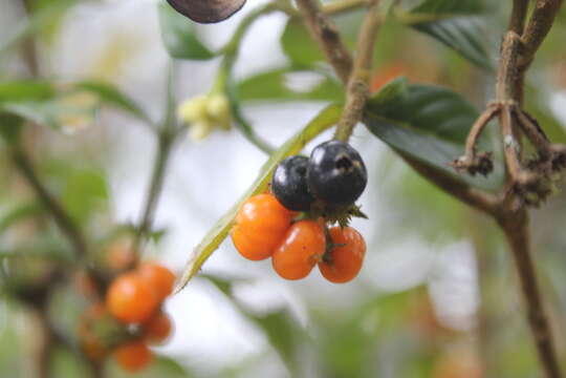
Input: What's the berry cluster located at x=310, y=225's width?
Output: 0.6 inches
Input: Hey, how wide's the thin twig located at x=155, y=185?
Output: 0.1 inches
Input: Who's closer to the camera, the thin twig located at x=155, y=185 or the ripe orange fruit located at x=260, y=227?
Output: The ripe orange fruit
Input: How far do you reckon the ripe orange fruit located at x=260, y=227 is from the berry cluster located at x=310, y=225?
Output: 0.2 inches
